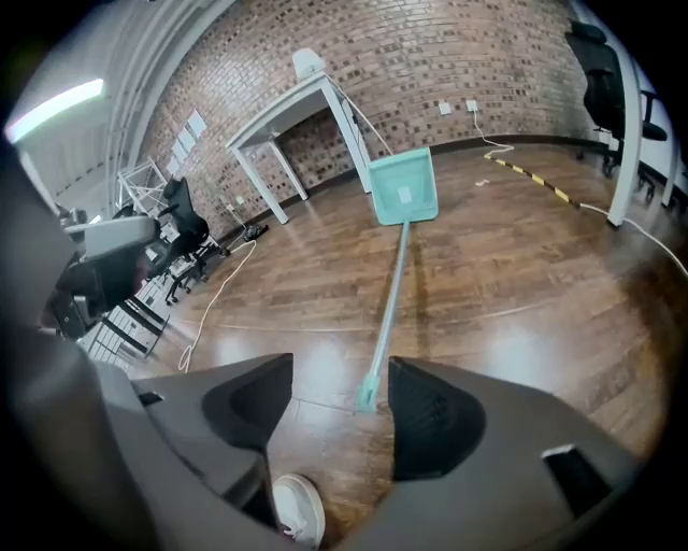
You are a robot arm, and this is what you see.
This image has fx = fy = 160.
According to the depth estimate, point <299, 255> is 721 mm from the camera.
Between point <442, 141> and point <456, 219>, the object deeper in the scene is point <442, 141>.
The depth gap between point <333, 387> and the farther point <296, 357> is 80 mm.
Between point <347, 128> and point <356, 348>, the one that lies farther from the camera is point <347, 128>.
